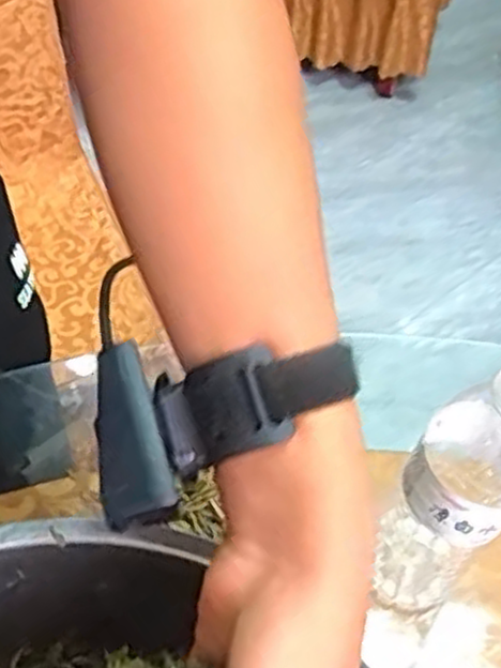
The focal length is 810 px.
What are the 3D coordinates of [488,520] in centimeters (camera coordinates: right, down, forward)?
(11.9, 9.4, 40.9)

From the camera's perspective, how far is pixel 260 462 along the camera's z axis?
287 mm

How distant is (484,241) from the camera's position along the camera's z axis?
6.158 ft

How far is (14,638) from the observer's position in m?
0.402

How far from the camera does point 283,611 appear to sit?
0.267 m

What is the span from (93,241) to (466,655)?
0.883 meters

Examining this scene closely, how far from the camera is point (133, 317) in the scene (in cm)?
108.2

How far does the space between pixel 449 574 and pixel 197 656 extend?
0.806ft

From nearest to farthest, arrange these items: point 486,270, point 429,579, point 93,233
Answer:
1. point 429,579
2. point 93,233
3. point 486,270

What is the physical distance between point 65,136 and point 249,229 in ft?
3.500

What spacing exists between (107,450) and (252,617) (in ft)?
0.272

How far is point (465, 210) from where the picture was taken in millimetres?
1954

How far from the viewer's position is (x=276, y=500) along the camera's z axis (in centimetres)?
28.4

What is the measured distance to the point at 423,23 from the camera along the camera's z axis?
2.058 metres

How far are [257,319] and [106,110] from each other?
9.8cm

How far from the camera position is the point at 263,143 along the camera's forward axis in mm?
291

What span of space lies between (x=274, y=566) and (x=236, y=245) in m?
0.114

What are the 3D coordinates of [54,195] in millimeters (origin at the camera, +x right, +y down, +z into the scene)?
(-304, -214, 1245)

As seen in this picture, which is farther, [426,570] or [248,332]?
[426,570]

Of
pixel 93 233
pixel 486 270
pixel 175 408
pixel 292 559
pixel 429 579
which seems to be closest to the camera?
pixel 292 559

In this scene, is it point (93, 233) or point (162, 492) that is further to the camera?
point (93, 233)

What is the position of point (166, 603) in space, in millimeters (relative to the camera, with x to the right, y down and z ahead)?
(-41, 131, 387)
